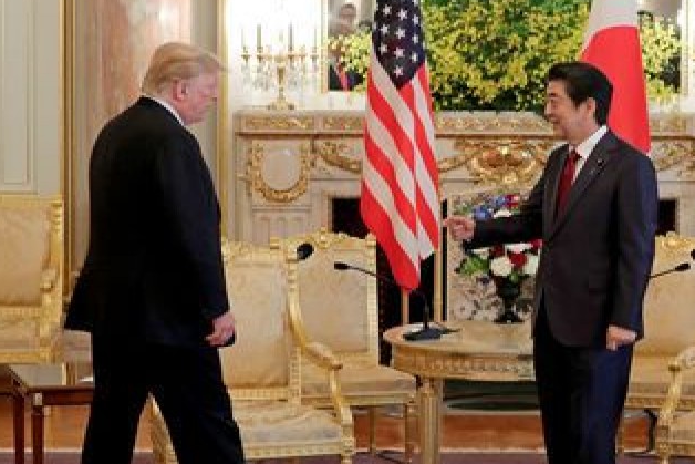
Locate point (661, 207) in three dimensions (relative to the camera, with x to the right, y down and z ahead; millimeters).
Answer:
(1803, -140, 15580)

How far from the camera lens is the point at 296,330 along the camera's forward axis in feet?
33.7

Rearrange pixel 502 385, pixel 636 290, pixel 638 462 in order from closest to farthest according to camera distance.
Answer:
1. pixel 636 290
2. pixel 638 462
3. pixel 502 385

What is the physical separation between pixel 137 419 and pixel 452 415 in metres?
5.55

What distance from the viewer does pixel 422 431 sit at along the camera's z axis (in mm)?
10229

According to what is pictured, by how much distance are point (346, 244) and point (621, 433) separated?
1.42 metres

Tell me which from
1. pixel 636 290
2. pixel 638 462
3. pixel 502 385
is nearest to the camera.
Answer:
pixel 636 290

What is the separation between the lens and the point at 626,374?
29.7 feet

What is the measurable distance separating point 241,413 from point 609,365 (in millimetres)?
1534

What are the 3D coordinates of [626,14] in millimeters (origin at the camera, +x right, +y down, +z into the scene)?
(1300, -1009, 12625)

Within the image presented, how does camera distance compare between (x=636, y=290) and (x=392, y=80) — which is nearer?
(x=636, y=290)

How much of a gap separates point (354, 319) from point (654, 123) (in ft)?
14.4

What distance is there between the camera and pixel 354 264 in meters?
11.6

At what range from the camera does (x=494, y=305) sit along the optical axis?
15.1 m

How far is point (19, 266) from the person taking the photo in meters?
14.4

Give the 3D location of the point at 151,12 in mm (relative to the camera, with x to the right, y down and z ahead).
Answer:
(-1104, -1232, 15287)

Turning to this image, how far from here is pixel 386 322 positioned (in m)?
15.6

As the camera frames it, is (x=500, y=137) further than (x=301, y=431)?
Yes

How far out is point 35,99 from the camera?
50.0 feet

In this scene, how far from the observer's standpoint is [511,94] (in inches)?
614

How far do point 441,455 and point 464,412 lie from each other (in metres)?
2.07

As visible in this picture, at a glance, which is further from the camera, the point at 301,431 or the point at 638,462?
the point at 638,462

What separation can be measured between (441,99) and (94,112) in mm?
2019
